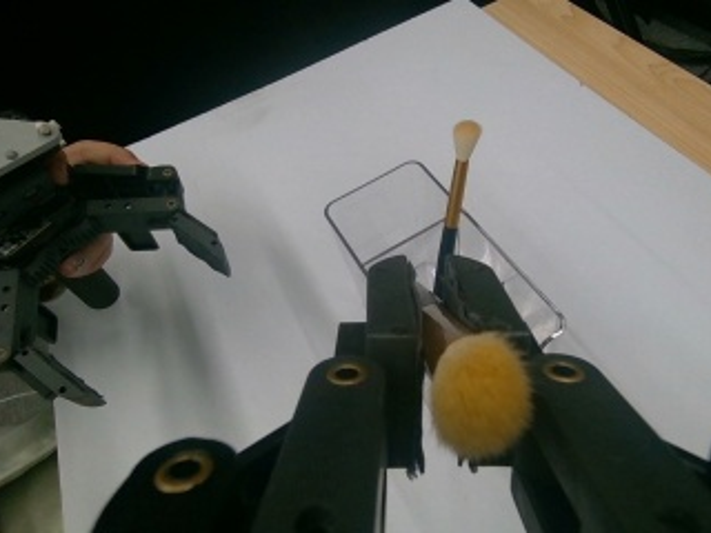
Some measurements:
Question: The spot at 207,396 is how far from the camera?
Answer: 333 millimeters

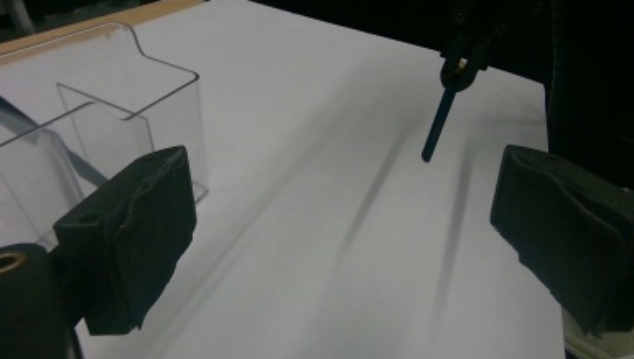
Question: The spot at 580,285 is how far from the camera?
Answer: 69 millimeters

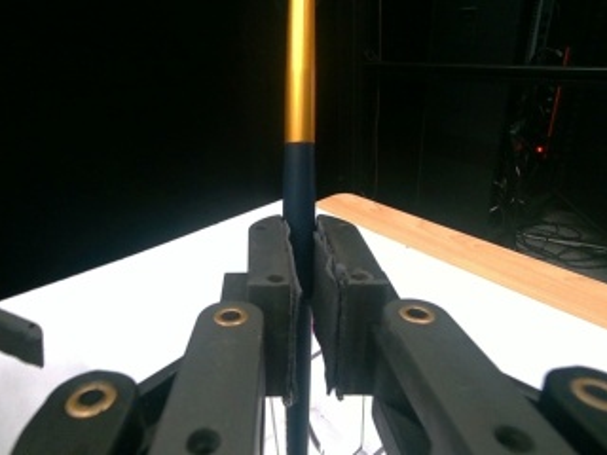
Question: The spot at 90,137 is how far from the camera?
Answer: 835 millimeters

